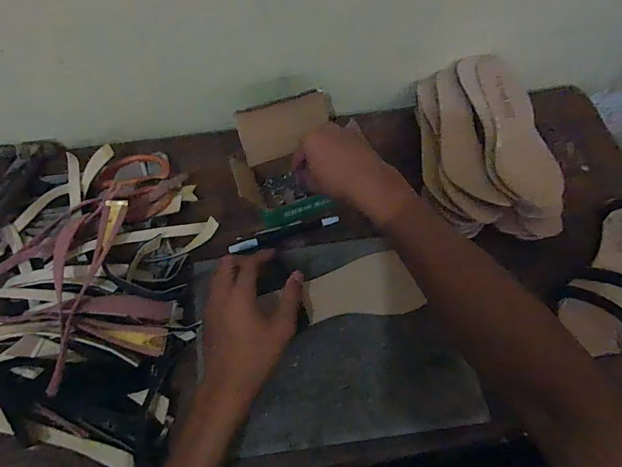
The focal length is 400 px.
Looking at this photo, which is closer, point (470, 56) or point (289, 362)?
point (289, 362)

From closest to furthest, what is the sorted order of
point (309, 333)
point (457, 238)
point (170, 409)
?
point (457, 238)
point (170, 409)
point (309, 333)

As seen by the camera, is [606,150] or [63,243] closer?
[63,243]

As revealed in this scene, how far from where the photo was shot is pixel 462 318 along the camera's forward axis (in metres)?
0.36

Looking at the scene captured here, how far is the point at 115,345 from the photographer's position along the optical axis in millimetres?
397

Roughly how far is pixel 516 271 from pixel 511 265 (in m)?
0.01

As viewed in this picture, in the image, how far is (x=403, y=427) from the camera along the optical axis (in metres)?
0.41

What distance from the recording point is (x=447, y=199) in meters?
0.49

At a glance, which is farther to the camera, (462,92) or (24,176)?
(462,92)

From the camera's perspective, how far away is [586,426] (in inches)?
11.42

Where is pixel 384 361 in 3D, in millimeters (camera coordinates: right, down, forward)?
(79, 139, 443)

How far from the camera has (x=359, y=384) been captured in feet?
1.42

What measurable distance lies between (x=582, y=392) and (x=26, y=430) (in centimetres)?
49.2

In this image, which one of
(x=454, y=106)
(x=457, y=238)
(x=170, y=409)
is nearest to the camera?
(x=457, y=238)

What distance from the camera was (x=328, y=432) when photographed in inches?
16.01

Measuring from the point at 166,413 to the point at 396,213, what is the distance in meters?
0.30

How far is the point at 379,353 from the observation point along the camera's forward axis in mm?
447

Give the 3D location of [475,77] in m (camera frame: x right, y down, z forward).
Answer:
(0.221, -0.210, 0.559)

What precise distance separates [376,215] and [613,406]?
0.23 meters

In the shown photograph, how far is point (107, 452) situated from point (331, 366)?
24.0 cm

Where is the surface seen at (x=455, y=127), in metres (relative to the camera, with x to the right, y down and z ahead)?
(0.191, -0.141, 0.548)

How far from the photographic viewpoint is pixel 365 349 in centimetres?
44.9

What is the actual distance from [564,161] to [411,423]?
0.45 m
